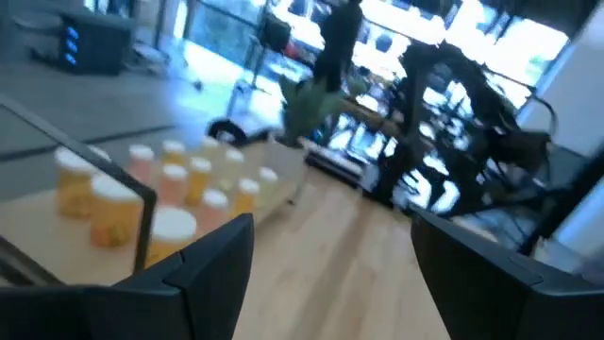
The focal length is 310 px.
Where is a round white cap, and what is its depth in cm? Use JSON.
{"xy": [214, 198], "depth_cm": 34.7}
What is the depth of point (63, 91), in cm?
226.6
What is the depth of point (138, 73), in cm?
315.1
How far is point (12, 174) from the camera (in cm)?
149.4
